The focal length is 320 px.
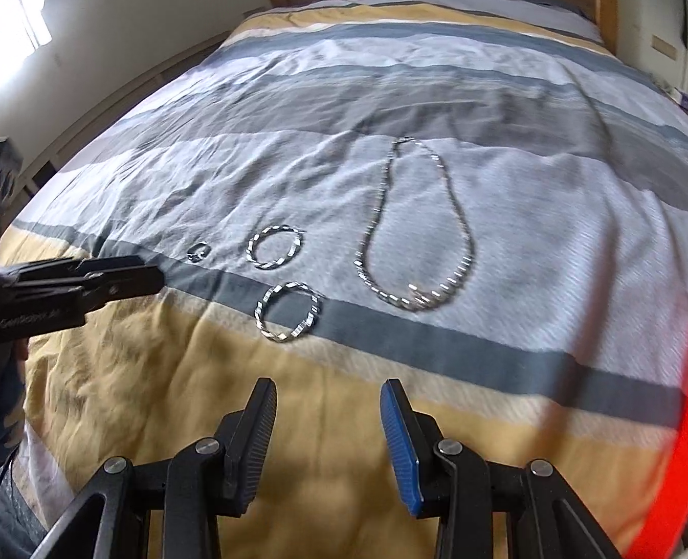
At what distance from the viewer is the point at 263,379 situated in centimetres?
11.2

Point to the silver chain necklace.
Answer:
(416,224)

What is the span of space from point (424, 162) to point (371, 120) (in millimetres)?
100

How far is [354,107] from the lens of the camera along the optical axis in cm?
33.2

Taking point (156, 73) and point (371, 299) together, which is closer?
point (371, 299)

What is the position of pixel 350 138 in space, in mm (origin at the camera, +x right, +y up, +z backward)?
(7, 136, -284)

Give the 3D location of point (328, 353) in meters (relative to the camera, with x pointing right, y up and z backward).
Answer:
(-0.008, -0.038, -0.159)

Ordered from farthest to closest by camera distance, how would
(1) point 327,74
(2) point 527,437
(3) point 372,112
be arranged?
(1) point 327,74 → (3) point 372,112 → (2) point 527,437

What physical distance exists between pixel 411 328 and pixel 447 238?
6.5 centimetres

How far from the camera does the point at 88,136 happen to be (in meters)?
1.061

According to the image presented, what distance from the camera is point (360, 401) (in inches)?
5.53

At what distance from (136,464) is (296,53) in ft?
2.795

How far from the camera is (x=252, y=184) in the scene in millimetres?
269

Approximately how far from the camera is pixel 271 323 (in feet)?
0.584

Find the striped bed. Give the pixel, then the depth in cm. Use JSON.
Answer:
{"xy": [338, 452], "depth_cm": 12.7}

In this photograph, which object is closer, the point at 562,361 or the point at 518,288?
the point at 562,361

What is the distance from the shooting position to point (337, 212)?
22.3cm

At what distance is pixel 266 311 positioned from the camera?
18.3 centimetres

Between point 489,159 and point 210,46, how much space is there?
2177 millimetres
